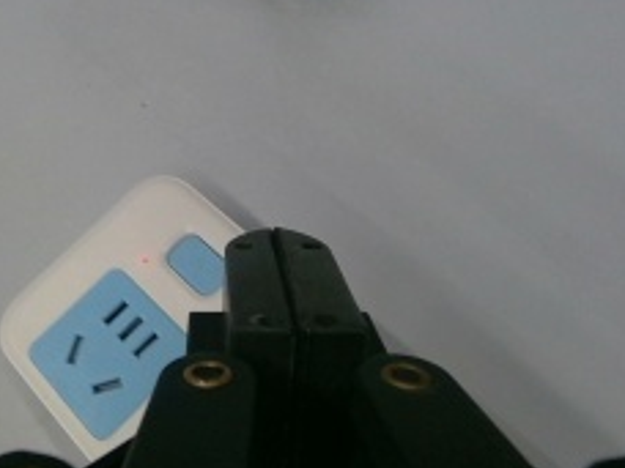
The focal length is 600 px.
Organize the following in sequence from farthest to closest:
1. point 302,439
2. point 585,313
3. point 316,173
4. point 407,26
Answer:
point 407,26 → point 316,173 → point 585,313 → point 302,439

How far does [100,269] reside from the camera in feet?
0.523

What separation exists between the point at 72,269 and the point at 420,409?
0.120m

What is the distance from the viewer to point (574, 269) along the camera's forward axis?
0.186m

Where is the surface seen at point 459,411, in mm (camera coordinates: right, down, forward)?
(16, 20, 70)

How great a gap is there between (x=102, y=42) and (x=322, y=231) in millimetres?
120

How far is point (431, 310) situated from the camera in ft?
0.599

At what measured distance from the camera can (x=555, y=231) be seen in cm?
19.1

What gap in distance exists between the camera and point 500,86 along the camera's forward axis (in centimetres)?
21.1

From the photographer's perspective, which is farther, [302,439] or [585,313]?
[585,313]

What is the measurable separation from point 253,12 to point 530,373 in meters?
0.158

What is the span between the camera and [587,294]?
18.3cm

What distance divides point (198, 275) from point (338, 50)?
107 millimetres

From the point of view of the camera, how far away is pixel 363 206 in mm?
196

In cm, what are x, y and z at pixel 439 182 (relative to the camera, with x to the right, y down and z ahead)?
(3.9, -1.7, 19.9)

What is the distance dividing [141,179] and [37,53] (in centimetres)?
8.0

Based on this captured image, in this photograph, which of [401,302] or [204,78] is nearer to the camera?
[401,302]

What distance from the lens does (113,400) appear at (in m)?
0.145

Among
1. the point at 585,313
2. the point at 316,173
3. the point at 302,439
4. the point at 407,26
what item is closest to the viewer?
the point at 302,439

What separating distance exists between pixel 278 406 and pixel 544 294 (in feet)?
0.410

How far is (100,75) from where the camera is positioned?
0.221 metres

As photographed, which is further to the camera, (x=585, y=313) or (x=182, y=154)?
(x=182, y=154)

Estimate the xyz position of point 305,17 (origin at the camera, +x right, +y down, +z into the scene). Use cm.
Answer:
(-0.3, -8.2, 22.7)
